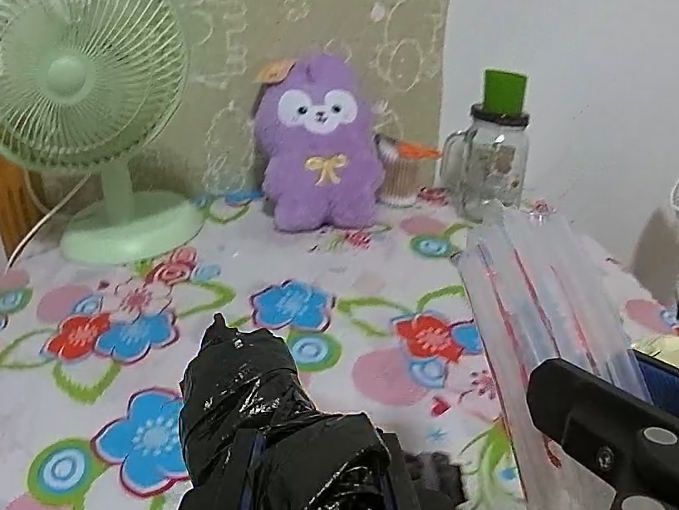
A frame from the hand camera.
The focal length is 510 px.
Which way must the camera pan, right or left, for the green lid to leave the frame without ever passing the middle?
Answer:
Left
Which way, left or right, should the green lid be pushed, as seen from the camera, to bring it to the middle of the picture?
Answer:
Left
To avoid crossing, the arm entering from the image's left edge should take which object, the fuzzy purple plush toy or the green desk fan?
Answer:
The green desk fan
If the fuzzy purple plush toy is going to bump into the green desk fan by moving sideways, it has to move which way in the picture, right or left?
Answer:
Left
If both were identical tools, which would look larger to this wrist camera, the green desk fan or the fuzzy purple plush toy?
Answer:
The green desk fan
